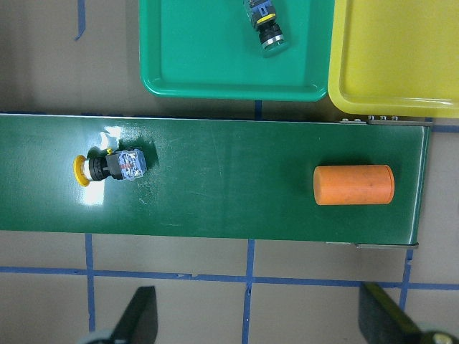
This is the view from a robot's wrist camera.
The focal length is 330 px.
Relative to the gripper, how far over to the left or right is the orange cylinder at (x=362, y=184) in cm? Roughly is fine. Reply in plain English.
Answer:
The off-center distance of the orange cylinder at (x=362, y=184) from the gripper centerline is 14 cm right.
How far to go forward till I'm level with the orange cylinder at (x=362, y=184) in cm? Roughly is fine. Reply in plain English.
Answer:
The remaining forward travel before the fingers are even with the orange cylinder at (x=362, y=184) is 23 cm.
